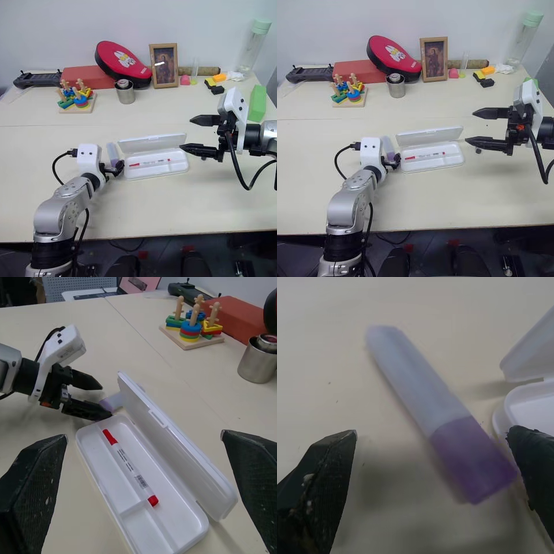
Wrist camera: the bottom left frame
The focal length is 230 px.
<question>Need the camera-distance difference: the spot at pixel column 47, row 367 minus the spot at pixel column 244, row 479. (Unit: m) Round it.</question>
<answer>0.20 m</answer>
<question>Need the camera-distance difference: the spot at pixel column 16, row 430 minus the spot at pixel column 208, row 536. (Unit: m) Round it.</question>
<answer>0.08 m</answer>
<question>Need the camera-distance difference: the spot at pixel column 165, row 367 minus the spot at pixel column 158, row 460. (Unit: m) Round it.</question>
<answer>0.18 m</answer>
